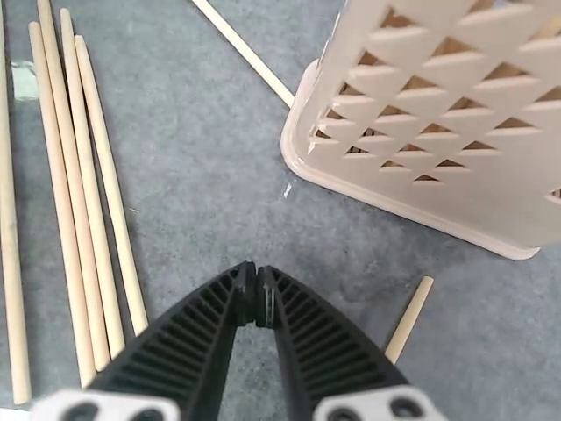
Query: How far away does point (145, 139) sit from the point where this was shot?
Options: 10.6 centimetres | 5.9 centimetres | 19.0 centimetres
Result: 19.0 centimetres
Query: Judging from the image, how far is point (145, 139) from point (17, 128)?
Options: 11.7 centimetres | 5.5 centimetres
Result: 5.5 centimetres
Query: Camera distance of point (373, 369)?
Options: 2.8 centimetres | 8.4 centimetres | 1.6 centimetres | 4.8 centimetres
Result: 8.4 centimetres
